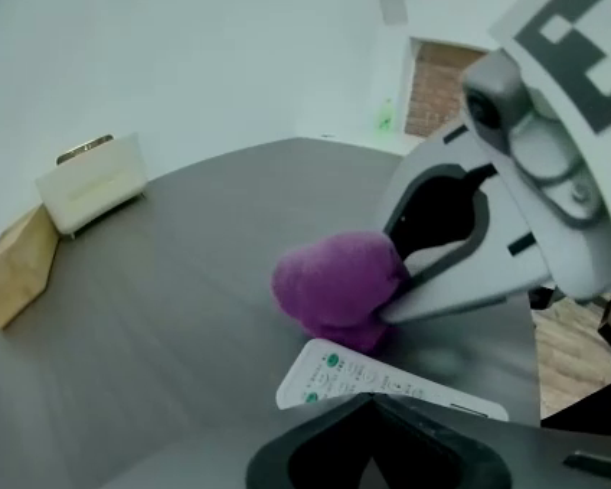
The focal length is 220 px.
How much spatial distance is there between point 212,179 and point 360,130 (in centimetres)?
101.7

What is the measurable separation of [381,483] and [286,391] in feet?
0.24

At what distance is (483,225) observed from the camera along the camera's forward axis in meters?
0.09

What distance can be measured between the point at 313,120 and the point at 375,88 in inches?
23.89

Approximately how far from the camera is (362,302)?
0.11m

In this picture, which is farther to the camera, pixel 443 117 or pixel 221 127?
pixel 443 117

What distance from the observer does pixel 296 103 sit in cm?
84.7

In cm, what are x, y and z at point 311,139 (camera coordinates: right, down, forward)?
(1.3, -43.2, 89.2)

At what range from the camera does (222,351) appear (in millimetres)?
147

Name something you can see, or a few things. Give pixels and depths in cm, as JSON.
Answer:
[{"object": "white remote control", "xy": [376, 382], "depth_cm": 9.4}]

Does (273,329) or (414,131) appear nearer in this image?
(273,329)

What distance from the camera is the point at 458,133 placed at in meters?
0.11

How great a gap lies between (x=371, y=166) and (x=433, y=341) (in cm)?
49.7

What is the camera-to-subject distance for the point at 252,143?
777 millimetres

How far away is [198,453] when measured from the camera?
89 mm

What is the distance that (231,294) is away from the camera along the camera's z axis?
0.634ft

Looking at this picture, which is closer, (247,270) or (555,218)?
(555,218)

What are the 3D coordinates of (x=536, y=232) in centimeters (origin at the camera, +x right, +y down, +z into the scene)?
(9.7, -1.1, 6.1)
